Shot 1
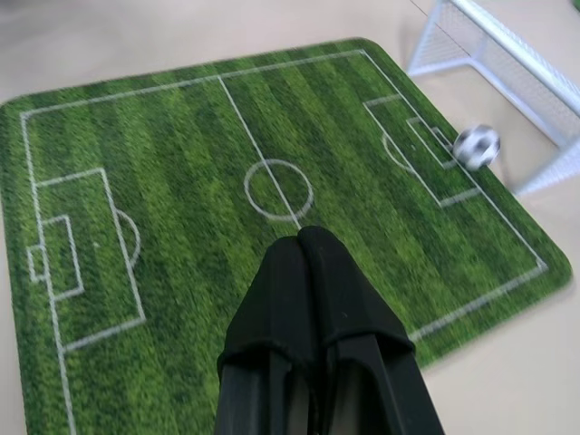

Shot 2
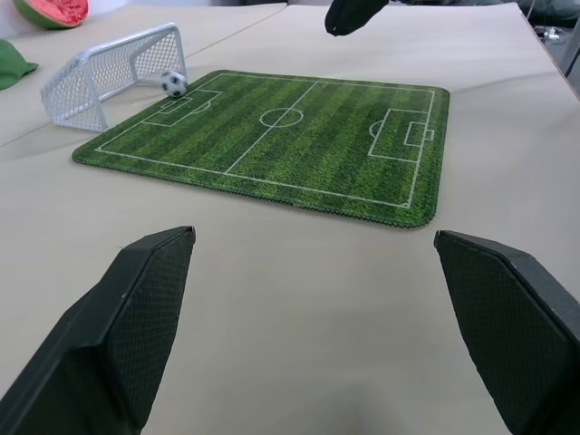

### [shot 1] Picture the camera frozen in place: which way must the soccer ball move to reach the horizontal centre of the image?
Left

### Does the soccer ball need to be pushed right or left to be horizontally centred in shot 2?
Right

